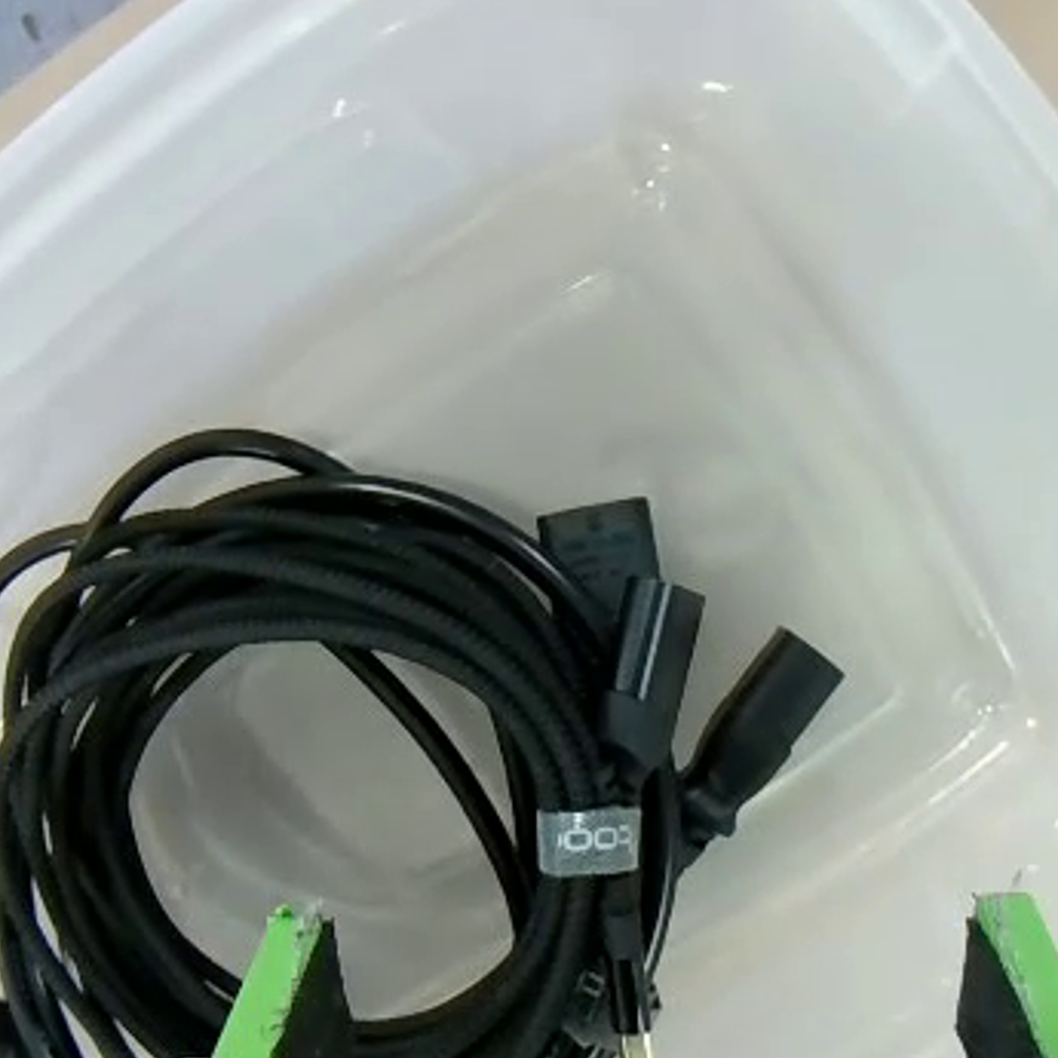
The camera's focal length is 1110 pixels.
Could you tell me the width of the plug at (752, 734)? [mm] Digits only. 16
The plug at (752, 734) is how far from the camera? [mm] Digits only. 219
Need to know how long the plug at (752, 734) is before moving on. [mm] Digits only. 43
